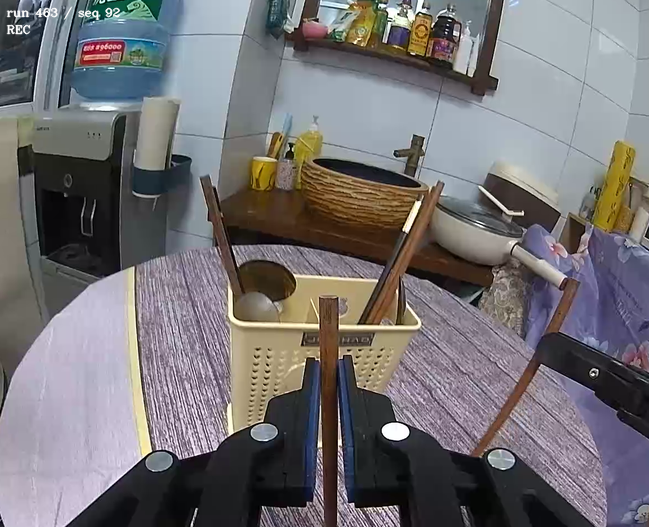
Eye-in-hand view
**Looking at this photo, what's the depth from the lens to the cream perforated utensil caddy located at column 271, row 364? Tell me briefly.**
Maybe 227mm.

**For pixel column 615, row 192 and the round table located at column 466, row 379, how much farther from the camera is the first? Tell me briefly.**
Around 460mm deeper.

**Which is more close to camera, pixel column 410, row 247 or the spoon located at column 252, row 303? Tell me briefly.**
The spoon located at column 252, row 303 is closest.

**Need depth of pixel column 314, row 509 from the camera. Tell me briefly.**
Approximately 231mm.

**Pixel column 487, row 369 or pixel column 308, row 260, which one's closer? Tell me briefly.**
That's pixel column 487, row 369.

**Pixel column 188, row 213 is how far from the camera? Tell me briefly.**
Estimated at 944mm.

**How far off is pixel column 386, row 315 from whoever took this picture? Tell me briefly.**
That's 295mm.

